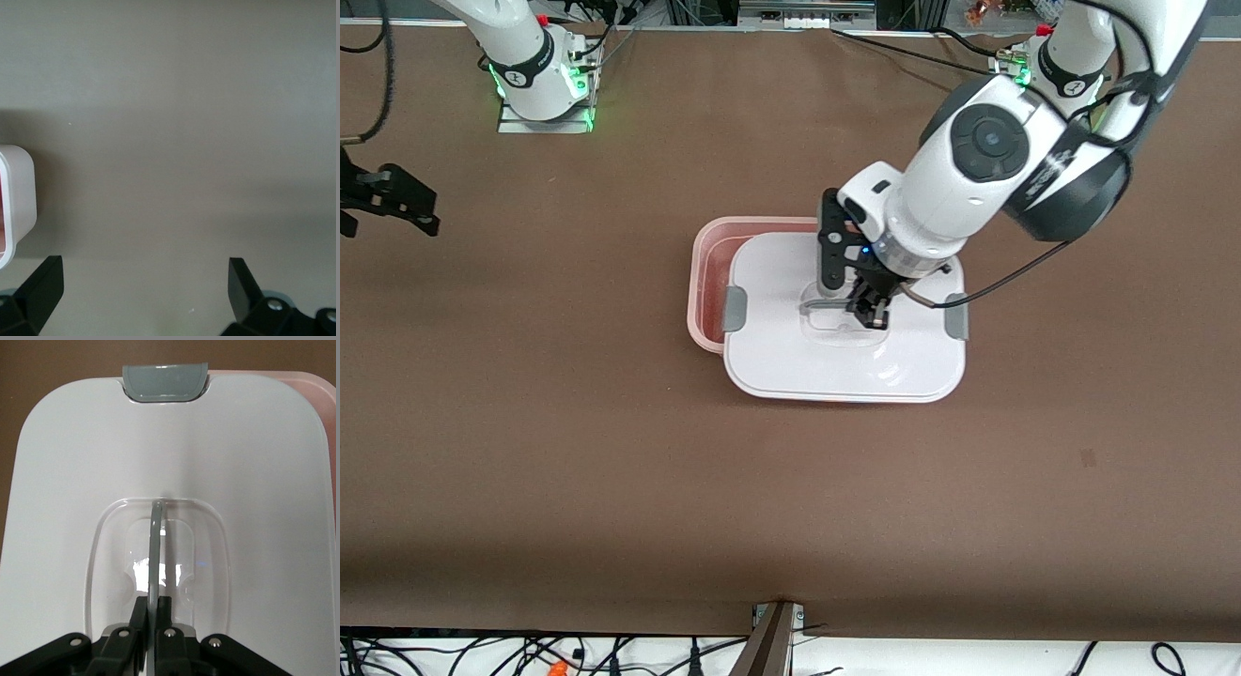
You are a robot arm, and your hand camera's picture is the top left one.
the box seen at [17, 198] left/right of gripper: Left
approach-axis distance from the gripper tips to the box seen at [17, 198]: 33.5 cm
